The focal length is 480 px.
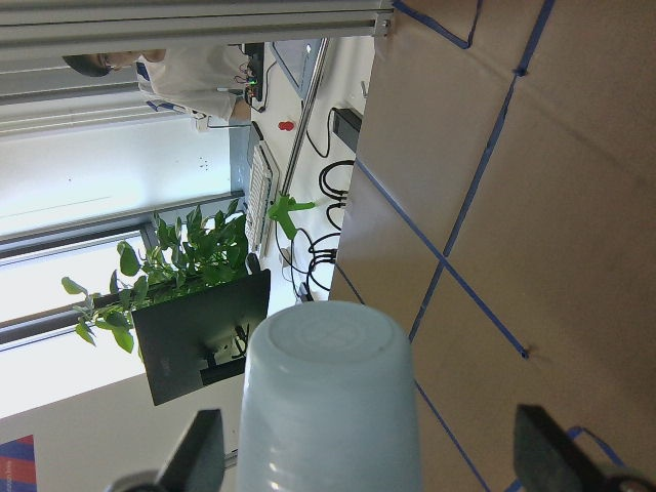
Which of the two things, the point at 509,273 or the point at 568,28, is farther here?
the point at 509,273

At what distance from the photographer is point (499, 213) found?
0.511 metres

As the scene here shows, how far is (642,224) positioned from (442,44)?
0.931ft

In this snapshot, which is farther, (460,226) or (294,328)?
(460,226)

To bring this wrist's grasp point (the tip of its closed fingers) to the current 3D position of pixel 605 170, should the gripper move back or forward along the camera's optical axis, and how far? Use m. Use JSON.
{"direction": "forward", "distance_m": 0.233}

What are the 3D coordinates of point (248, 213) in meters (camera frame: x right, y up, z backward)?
(-0.269, 0.107, -1.573)

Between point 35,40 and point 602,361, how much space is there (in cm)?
59.5

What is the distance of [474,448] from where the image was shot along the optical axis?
0.659 m

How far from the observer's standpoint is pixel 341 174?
0.924 meters

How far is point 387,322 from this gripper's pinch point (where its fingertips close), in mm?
33

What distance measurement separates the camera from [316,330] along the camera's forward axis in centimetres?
15.8

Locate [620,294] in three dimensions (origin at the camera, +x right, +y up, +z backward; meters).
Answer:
(0.249, -0.042, -0.408)

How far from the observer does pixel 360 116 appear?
853mm

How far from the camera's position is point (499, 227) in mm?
515

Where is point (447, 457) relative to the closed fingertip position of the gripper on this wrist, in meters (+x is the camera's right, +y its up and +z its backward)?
(0.167, -0.265, -0.566)

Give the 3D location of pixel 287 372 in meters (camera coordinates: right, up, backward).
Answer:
(-0.013, -0.038, -0.143)

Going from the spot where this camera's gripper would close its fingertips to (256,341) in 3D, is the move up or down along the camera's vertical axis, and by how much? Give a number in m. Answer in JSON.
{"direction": "up", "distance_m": 0.026}

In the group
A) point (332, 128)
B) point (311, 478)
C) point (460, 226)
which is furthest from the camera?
point (332, 128)

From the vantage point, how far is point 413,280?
694 mm

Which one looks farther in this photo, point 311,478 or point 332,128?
point 332,128

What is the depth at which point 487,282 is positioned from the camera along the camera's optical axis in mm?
554

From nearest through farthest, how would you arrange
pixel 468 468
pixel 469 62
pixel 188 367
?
pixel 469 62, pixel 468 468, pixel 188 367

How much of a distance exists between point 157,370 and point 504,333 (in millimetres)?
915

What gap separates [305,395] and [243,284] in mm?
981

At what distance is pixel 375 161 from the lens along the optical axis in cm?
70.8

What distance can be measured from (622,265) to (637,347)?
0.238 ft
